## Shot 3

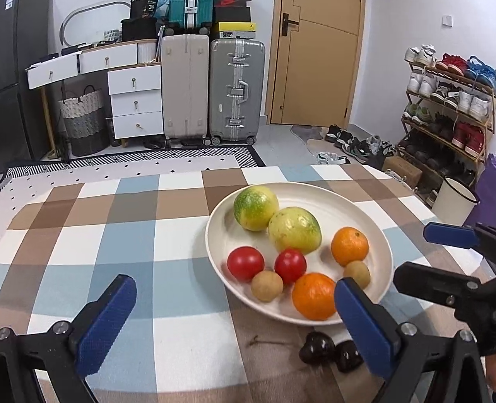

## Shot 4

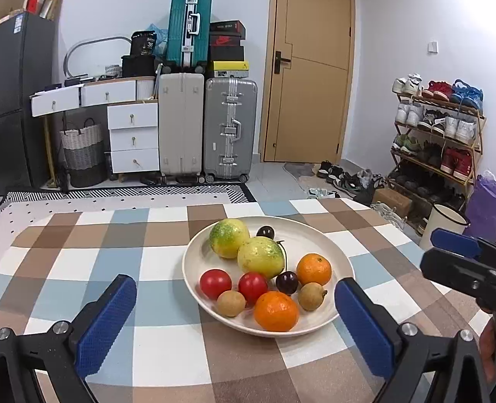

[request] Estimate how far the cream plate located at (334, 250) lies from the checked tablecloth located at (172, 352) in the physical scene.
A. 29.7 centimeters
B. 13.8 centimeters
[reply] A
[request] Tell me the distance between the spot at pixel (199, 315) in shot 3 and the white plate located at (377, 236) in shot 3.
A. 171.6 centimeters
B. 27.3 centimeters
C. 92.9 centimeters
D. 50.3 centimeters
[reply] B
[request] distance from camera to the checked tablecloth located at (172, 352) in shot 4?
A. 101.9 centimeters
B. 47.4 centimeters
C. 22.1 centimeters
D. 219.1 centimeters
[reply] C
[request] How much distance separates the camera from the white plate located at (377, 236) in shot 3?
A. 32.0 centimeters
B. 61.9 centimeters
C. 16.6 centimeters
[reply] A
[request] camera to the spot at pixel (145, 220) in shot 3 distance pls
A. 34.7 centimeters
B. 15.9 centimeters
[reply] A
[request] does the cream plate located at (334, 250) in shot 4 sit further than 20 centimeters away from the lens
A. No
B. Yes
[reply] B
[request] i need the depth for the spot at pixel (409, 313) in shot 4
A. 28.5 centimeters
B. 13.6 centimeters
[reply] A
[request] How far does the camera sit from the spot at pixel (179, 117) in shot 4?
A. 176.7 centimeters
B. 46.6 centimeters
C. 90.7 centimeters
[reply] A
